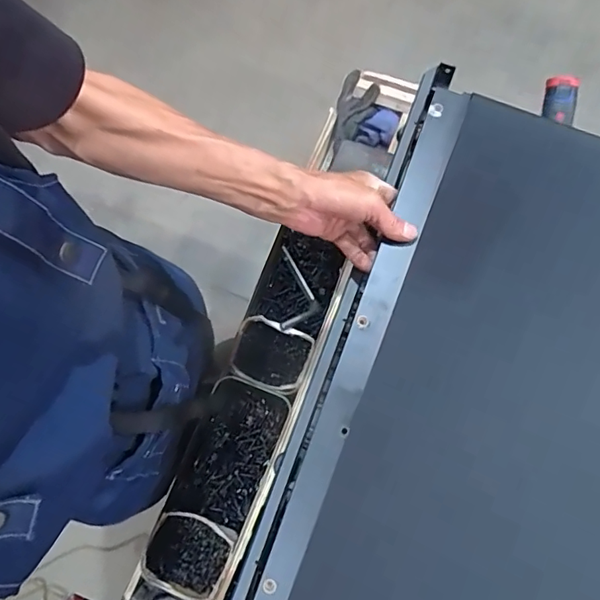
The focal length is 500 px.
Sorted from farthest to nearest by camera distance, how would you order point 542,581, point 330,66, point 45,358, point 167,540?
point 330,66
point 167,540
point 542,581
point 45,358

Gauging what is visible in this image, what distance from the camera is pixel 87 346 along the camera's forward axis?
0.40 metres

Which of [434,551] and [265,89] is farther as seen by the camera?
[265,89]

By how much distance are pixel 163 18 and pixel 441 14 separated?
930 mm

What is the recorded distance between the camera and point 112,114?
42.7cm

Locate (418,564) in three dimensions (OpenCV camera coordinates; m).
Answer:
(0.119, 0.265, 0.496)

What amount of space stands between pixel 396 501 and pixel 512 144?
16.00 inches

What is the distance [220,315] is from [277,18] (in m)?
0.96

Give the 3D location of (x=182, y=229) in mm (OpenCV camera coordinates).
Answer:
(-342, -203, 1462)

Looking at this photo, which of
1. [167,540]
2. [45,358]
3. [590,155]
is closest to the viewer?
[45,358]

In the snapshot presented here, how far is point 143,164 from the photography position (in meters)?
0.45

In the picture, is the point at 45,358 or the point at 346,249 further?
the point at 346,249

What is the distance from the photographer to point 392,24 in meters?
1.53

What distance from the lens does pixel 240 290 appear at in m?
1.47

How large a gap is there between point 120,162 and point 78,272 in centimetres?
15.8

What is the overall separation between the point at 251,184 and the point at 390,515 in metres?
0.37

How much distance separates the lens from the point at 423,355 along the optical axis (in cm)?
55.8

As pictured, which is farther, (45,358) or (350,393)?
(350,393)

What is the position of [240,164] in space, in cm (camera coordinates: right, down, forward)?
(-5.4, -12.3, 45.6)

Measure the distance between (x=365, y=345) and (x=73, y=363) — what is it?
0.857 ft

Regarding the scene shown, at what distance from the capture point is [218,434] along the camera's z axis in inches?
31.50

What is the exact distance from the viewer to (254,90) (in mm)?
1748

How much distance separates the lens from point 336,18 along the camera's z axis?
1557mm
